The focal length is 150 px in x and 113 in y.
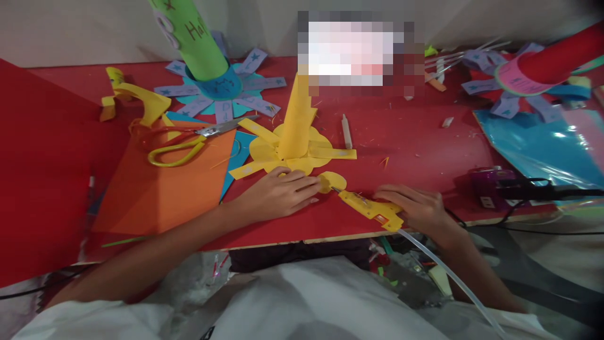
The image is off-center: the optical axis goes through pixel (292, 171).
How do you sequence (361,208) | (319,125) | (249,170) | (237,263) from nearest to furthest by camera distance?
(361,208) → (249,170) → (319,125) → (237,263)

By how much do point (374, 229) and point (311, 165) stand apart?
202mm

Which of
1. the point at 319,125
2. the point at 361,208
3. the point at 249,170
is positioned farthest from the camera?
the point at 319,125

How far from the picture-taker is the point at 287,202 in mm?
231

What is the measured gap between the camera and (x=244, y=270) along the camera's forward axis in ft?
1.202

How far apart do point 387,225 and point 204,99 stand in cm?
47.4

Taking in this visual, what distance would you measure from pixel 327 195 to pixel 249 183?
0.514 feet

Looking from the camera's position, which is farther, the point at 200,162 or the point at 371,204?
the point at 200,162

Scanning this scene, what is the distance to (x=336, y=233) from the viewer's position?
0.925 feet

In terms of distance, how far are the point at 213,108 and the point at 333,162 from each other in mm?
304

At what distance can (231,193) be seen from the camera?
293 mm

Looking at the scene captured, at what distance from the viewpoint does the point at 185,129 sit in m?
0.310

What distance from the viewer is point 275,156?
0.302 m

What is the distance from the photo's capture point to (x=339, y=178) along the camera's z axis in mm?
298

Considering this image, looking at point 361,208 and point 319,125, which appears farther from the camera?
point 319,125

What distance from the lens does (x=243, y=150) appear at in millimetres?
307

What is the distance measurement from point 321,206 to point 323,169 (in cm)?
9.6

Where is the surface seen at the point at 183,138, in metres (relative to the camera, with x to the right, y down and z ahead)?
(-0.222, -0.089, 0.304)

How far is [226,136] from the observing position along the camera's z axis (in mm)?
314

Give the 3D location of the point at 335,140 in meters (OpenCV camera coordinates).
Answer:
(0.092, -0.088, 0.321)

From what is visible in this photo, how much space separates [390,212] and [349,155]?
0.153 m

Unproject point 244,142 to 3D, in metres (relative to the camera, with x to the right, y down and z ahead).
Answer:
(-0.101, -0.080, 0.311)

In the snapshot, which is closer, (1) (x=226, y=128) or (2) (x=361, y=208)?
(2) (x=361, y=208)
